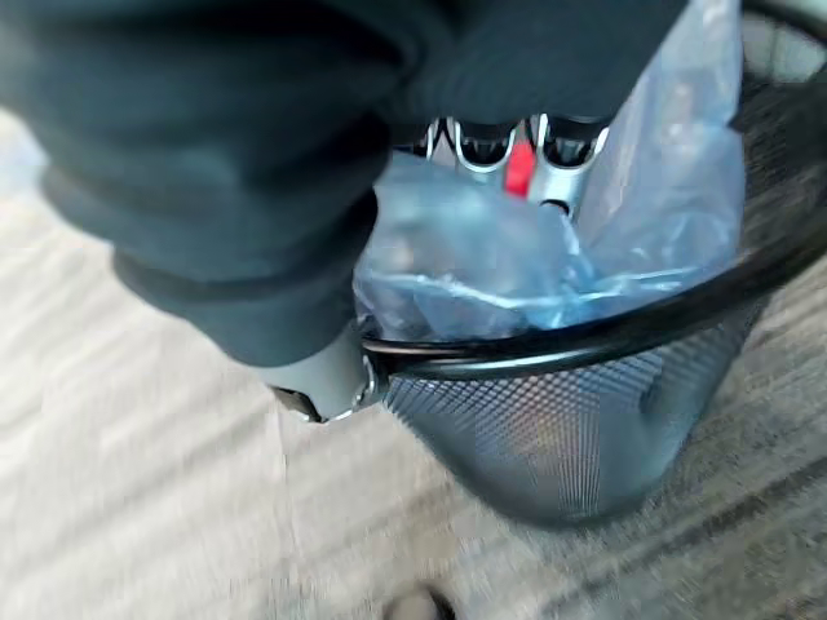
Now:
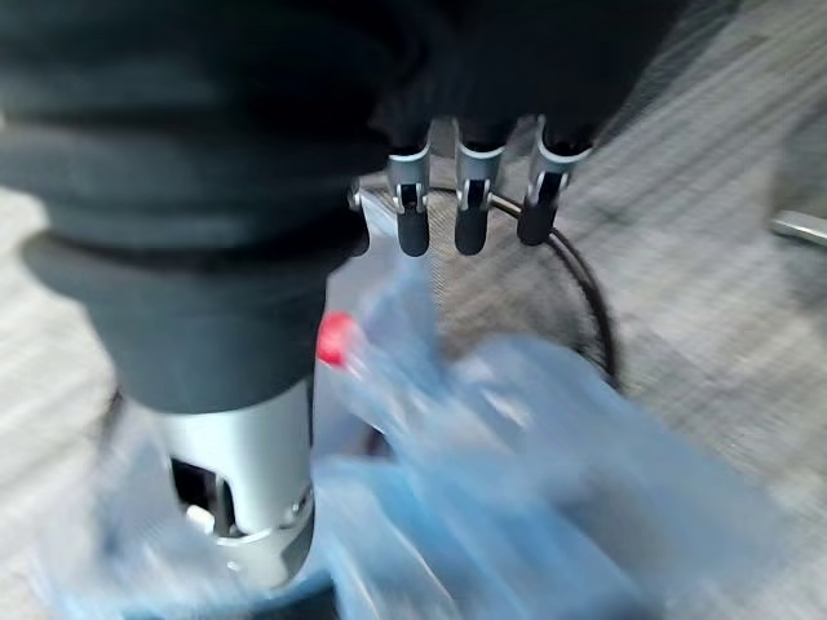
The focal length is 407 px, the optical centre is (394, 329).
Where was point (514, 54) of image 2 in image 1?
on the gripper
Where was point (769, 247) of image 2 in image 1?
out of view
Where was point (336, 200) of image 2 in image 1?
on the gripper
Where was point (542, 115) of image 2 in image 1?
on the gripper
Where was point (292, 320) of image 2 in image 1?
on the gripper
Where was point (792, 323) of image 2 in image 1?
out of view
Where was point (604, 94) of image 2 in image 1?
on the gripper
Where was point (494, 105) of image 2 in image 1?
on the gripper
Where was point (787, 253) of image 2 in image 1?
out of view
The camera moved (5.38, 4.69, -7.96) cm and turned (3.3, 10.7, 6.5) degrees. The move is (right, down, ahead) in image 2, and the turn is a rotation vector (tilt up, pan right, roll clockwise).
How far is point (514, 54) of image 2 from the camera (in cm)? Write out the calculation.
Match in image 1: it moves with the camera, so can't triangulate
Estimated depth ≈ 6.1 cm
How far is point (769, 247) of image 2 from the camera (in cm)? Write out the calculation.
Match in image 1: out of view, so can't triangulate
Estimated depth ≈ 38.3 cm
